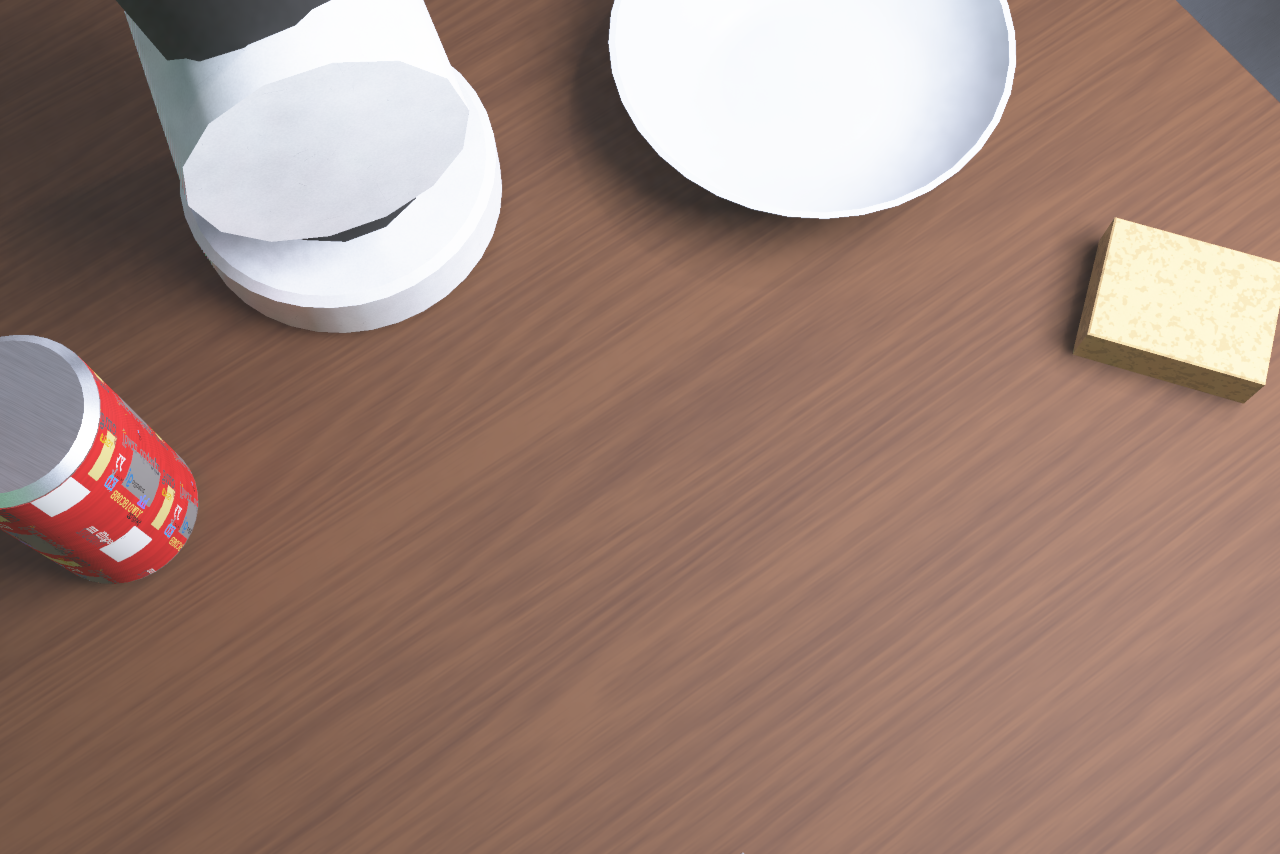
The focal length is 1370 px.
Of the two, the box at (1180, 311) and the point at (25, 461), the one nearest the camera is the point at (25, 461).
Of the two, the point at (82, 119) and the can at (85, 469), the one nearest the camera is the can at (85, 469).
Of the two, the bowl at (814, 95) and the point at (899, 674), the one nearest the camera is the point at (899, 674).
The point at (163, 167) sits 658 mm from the camera.
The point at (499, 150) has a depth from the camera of 660 mm.
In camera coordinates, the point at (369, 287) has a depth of 597 mm.
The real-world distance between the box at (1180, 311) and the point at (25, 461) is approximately 473 mm.
